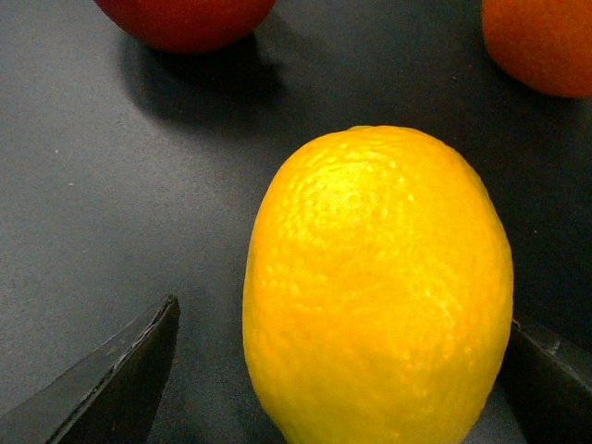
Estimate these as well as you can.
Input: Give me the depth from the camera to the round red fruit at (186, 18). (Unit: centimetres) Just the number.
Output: 12.3
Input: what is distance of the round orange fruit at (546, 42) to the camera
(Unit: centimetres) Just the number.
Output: 14.3
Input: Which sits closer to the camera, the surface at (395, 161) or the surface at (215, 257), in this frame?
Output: surface at (395, 161)
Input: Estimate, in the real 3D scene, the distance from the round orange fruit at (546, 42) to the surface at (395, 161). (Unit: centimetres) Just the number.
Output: 11.9
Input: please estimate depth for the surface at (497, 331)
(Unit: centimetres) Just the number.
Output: 7.3
